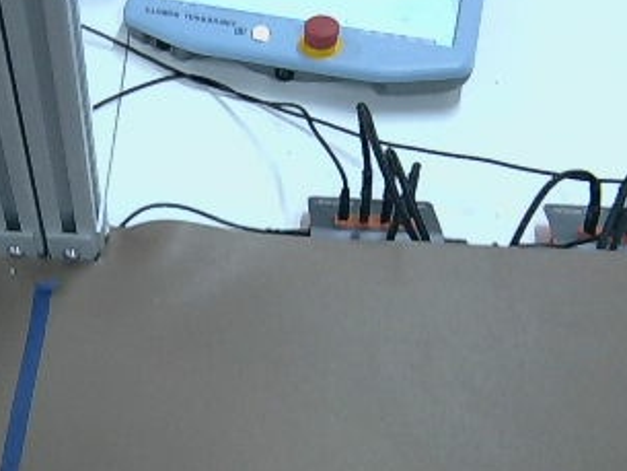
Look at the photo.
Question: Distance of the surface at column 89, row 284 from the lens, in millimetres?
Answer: 544 mm

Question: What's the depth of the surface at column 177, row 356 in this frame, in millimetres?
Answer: 523 mm

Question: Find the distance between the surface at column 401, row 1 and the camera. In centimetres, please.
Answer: 85.5 cm

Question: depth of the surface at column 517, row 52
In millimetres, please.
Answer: 873 mm

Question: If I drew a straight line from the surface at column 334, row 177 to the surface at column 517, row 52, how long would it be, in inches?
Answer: 8.9 in

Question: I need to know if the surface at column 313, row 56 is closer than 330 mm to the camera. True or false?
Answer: false

